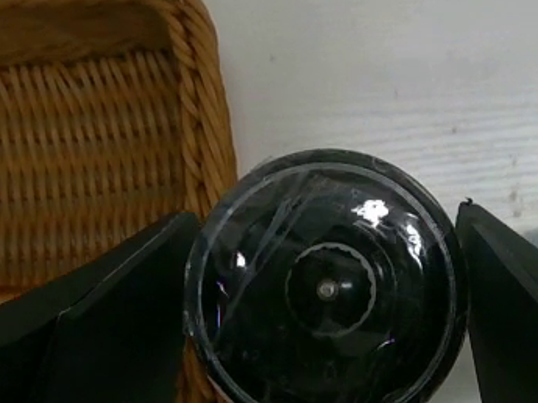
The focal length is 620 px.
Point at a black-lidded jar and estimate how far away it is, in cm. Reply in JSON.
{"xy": [329, 297], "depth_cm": 13.2}
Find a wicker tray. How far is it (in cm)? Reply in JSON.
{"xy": [38, 110], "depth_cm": 28.6}
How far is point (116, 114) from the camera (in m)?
0.285
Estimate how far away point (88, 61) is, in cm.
28.7
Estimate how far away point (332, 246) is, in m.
0.134
